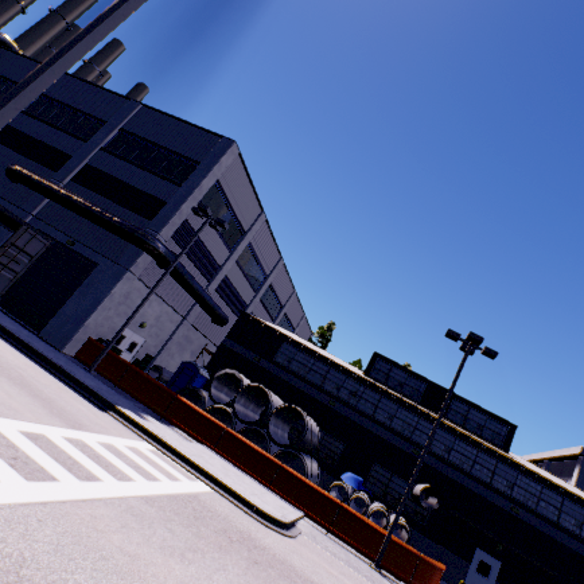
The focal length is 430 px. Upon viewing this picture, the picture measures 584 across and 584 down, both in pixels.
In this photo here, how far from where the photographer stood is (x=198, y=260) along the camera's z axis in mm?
29682

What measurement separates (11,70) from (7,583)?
38.8 metres

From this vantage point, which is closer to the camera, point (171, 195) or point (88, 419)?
point (88, 419)

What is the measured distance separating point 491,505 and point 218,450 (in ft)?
54.1

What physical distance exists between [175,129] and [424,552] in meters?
29.5

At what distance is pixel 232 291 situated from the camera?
35955mm

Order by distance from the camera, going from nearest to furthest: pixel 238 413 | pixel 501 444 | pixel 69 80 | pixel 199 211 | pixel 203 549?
pixel 203 549 → pixel 238 413 → pixel 199 211 → pixel 501 444 → pixel 69 80

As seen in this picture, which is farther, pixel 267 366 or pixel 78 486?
pixel 267 366

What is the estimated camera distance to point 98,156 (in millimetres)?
28095

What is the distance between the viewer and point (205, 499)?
13.0 m

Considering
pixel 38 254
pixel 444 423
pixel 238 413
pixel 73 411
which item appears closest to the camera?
pixel 73 411

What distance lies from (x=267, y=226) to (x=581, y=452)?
126 feet

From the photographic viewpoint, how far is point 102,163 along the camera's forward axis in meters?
27.8

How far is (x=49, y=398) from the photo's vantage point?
13.4 metres

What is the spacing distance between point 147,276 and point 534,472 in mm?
25508

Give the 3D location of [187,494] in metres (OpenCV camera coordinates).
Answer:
(-2.72, 5.34, 12.45)

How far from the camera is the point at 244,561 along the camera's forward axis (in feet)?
32.9

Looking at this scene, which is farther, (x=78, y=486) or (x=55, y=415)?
(x=55, y=415)

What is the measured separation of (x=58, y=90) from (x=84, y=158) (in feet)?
25.4

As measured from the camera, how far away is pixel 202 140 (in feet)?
89.5

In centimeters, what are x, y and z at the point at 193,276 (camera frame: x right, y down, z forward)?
(-607, -111, 2769)

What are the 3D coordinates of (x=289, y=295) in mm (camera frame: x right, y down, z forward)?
(-34, 162, 48212)

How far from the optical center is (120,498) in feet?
30.5
